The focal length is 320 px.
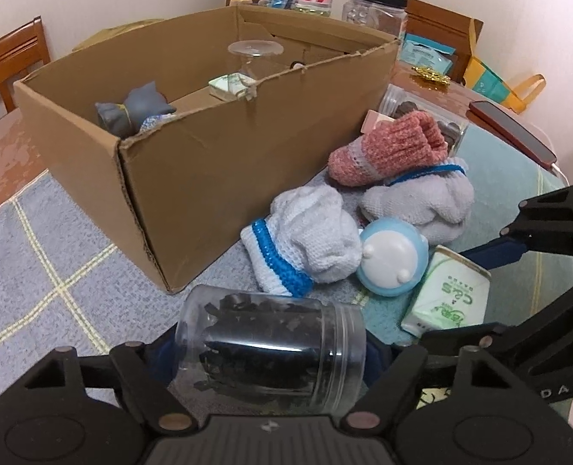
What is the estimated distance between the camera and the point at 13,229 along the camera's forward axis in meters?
0.205

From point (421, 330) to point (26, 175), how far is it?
390 millimetres

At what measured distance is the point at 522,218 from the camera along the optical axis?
17.0 centimetres

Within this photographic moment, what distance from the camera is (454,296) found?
172 mm

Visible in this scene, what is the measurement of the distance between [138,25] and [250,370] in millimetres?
497

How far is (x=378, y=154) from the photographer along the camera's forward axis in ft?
0.696

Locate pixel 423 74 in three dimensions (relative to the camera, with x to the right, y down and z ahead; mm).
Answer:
(248, -285, 485)

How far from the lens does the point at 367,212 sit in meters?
0.220

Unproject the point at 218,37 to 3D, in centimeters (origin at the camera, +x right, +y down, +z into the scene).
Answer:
(-8.2, -24.9, 34.4)

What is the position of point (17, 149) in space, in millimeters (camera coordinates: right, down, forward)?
(-347, -117, 297)

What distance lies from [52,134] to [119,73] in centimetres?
15.4

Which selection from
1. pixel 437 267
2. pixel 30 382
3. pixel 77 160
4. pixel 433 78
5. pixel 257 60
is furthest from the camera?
pixel 433 78

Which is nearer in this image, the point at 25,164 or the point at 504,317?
the point at 504,317

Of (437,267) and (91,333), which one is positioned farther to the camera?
(437,267)

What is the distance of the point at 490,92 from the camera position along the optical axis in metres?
0.793

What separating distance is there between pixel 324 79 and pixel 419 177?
100 mm

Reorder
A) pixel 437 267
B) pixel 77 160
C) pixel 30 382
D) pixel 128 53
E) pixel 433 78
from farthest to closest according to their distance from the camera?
pixel 433 78, pixel 128 53, pixel 437 267, pixel 77 160, pixel 30 382

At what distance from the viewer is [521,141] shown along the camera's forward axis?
14.41 inches

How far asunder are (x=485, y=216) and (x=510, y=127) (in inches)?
10.09

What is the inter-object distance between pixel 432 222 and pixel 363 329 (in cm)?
11.1

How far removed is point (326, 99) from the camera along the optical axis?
0.196 m

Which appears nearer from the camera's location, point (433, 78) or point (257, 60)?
point (257, 60)

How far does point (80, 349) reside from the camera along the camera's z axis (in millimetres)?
151
